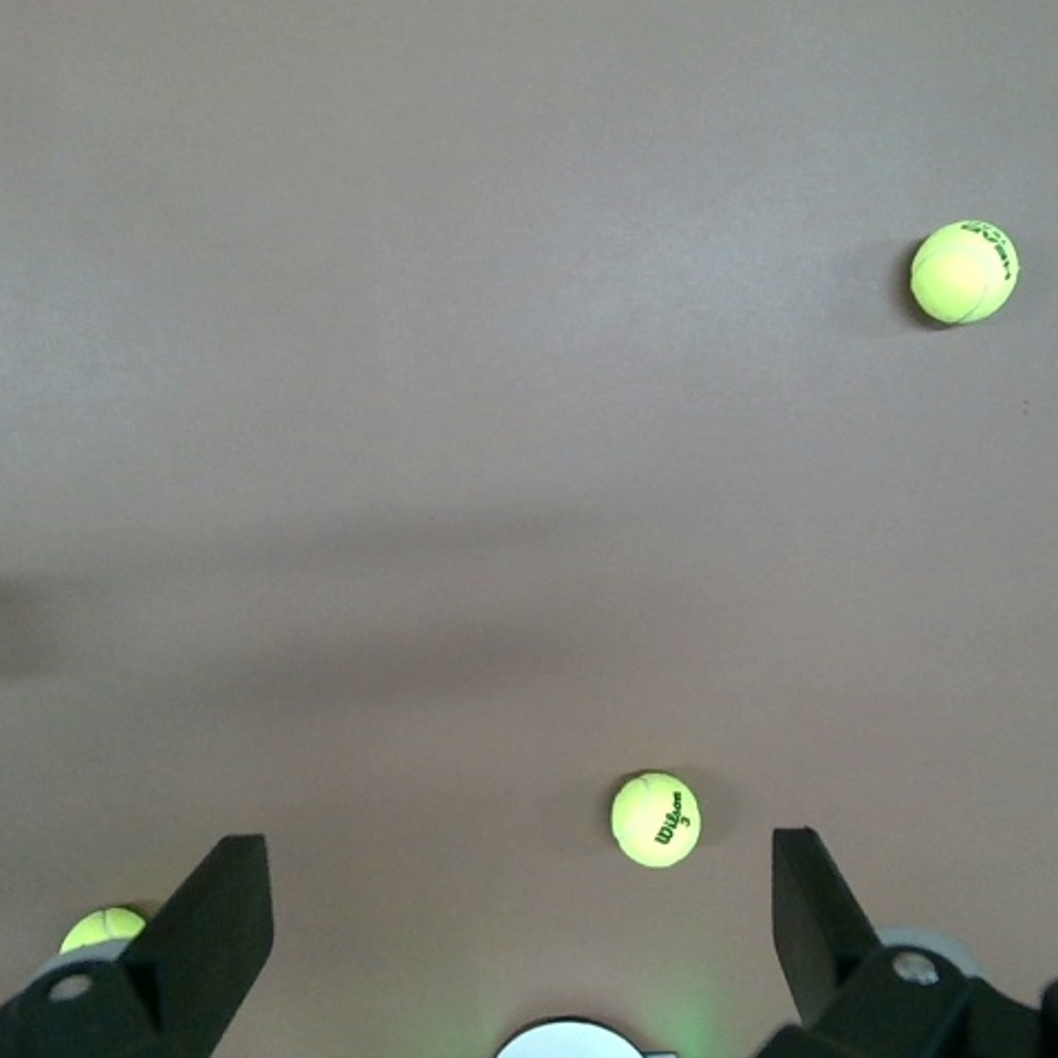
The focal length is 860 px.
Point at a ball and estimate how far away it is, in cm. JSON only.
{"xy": [966, 263], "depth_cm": 55.8}
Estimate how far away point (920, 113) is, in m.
0.59
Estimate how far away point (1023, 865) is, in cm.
69.5
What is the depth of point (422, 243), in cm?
61.8
